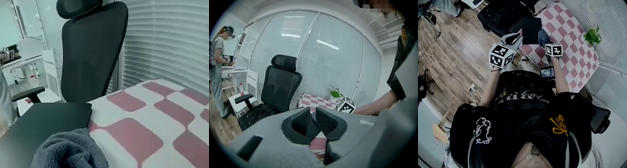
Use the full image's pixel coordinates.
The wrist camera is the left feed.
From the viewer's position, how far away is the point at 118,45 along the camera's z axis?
416 mm

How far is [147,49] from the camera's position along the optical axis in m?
0.521

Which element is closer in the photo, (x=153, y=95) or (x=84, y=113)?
(x=84, y=113)

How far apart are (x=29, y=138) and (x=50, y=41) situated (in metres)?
1.310

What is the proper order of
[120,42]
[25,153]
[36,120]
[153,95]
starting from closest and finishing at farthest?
1. [25,153]
2. [36,120]
3. [153,95]
4. [120,42]

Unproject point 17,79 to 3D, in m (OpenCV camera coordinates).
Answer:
(-1.899, -0.234, 2.248)

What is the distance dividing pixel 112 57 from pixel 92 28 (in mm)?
183

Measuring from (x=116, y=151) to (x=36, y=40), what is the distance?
153.9cm

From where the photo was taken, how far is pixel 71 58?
686 millimetres

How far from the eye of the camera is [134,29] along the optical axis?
0.543m

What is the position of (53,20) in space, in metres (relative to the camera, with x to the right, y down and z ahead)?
(-0.416, -0.615, 1.043)

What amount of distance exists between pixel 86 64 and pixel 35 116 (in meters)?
0.407

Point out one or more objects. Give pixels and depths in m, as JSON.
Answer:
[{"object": "dark notebook", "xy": [35, 135], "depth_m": 0.151}]

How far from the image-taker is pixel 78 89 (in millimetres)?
650

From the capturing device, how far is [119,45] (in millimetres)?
414

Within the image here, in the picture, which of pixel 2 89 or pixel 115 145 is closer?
pixel 115 145

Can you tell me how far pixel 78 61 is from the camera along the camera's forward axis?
630 millimetres

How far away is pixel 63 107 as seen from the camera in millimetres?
231
